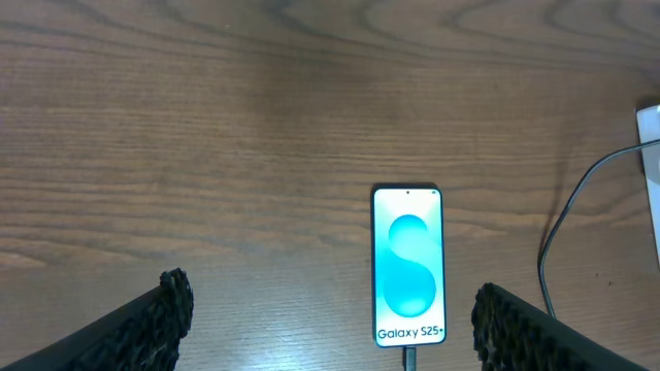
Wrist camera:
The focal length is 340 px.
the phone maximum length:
6.3 in
